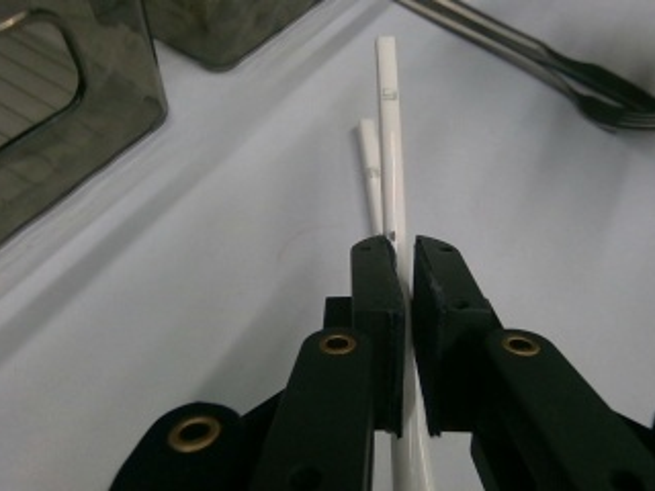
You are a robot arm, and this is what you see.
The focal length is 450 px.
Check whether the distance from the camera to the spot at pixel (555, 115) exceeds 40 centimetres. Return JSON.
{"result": false}
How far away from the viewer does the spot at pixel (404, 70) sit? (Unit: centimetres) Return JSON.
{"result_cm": 23}
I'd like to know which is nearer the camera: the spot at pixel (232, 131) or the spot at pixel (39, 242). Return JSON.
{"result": "spot at pixel (39, 242)"}
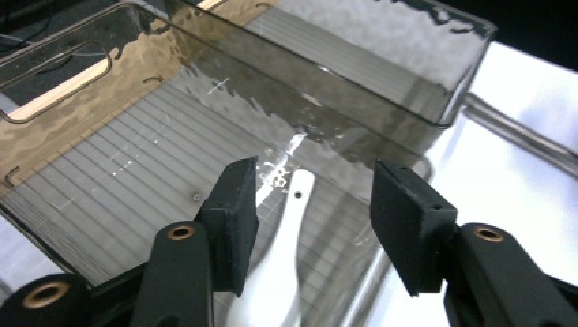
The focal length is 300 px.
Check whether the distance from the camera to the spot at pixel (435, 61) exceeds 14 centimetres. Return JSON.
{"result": true}
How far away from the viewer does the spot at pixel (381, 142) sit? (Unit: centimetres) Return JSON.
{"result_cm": 18}
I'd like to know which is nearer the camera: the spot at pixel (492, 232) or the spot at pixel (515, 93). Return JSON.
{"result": "spot at pixel (492, 232)"}
